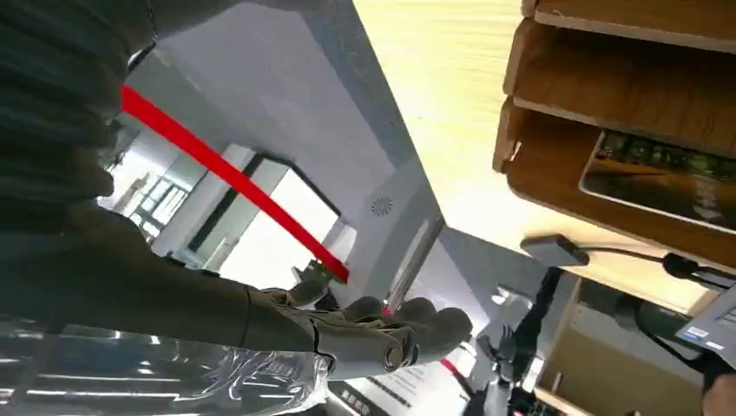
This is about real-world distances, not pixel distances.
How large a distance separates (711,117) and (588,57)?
4.1cm

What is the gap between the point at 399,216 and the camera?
1481mm

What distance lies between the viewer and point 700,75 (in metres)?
0.119

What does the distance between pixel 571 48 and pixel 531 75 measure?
0.76 inches

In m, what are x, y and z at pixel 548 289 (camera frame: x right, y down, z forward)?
(0.985, 0.431, 2.041)

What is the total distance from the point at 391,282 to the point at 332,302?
28.1 centimetres

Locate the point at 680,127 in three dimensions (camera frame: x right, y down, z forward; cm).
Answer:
(9.2, -2.5, 11.0)

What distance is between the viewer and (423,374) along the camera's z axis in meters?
7.054

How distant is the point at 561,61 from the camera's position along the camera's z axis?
0.435 feet

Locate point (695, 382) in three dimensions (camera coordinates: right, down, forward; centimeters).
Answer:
(199.3, 104.7, 227.2)

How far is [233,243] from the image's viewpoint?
10.645ft

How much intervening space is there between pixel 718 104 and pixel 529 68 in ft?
0.182

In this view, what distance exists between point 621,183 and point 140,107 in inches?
36.45

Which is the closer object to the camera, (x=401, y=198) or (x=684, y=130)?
(x=684, y=130)

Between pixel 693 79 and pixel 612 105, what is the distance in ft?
0.088

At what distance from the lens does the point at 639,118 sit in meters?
0.115

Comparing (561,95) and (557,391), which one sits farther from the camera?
(557,391)

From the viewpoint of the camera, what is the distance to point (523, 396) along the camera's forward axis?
1779mm

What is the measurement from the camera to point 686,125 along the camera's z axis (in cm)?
11.0

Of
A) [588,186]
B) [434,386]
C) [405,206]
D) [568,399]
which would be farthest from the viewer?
[434,386]

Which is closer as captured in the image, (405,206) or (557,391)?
(405,206)

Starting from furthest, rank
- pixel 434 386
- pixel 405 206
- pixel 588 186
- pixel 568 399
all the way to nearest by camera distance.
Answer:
pixel 434 386
pixel 568 399
pixel 405 206
pixel 588 186

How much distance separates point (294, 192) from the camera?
360.9 cm
